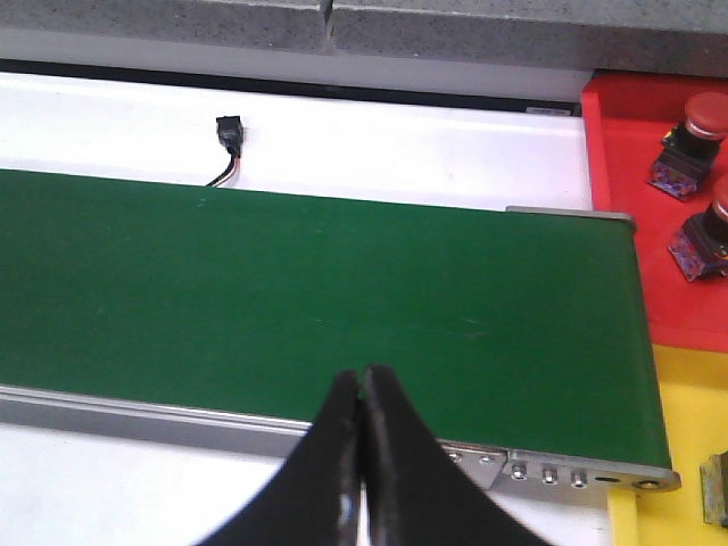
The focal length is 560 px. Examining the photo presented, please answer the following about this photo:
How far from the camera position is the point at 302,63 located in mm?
500

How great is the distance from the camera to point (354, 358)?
0.300 meters

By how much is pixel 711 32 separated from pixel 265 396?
397 millimetres

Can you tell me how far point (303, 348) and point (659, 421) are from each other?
18.1 cm

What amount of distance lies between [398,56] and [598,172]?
0.604 feet

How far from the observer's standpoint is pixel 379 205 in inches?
14.04

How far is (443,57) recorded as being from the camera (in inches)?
18.02

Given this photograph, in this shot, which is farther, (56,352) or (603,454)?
(56,352)

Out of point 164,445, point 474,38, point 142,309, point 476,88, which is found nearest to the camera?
point 142,309

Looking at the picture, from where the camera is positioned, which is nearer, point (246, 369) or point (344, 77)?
point (246, 369)

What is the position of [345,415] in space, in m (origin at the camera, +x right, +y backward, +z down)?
(-0.002, -0.091, 0.025)

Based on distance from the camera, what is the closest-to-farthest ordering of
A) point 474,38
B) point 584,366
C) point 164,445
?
1. point 584,366
2. point 164,445
3. point 474,38

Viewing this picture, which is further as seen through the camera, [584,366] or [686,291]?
[686,291]

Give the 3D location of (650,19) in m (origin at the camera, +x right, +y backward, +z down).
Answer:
(0.212, -0.414, -0.176)

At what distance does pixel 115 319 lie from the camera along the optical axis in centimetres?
31.9

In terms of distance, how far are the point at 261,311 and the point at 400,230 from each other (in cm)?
9.8

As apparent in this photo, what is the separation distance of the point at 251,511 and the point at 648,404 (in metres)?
0.267

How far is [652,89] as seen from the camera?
0.455m

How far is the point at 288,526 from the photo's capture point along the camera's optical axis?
6.3cm

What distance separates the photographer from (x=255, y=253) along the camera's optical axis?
1.116ft

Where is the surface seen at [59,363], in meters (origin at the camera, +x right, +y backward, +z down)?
(-0.162, -0.305, 0.056)

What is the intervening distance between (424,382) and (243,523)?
0.234 metres

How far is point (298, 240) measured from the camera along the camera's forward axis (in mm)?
344
